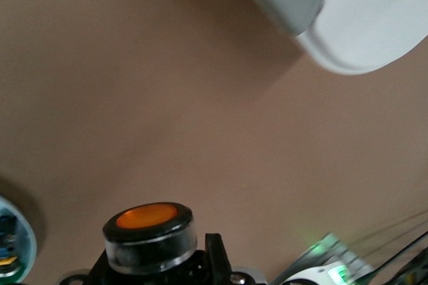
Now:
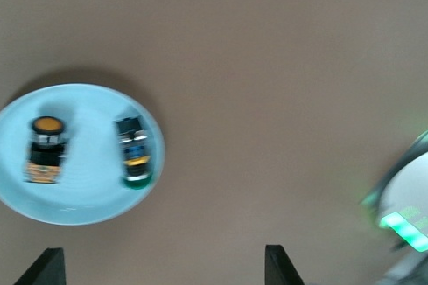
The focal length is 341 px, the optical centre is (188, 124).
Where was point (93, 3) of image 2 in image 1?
out of view
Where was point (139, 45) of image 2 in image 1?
[22, 154]
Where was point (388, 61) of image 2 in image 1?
[271, 189]
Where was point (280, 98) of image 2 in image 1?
hidden
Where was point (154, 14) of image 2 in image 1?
[39, 130]
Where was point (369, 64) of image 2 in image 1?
[253, 189]
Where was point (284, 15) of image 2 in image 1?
[169, 143]
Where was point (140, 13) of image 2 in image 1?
[25, 128]
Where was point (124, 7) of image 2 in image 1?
[9, 122]
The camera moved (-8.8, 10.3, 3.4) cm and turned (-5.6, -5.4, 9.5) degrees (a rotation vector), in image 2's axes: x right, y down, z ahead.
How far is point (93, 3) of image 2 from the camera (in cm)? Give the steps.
Same point in image 1: out of view, so can't triangulate
Depth ≈ 31.4 cm
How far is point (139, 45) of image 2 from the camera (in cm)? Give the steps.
Same point in image 1: (22, 154)
Lens distortion: small
Corrected for the turn = (22, 154) rotated by (5.6, 5.4, -9.5) degrees = (65, 143)
Disparity in y = 143 − 45 = 98 px
Pixels from centre = 143 − 124 = 19 px
Depth = (focal length × move down − pixels from centre × move ahead) / disparity = (341 × 10.3 − 19 × 3.4) / 98 = (3512.3 − 64.6) / 98 = 3447.7 / 98 = 35.2 cm
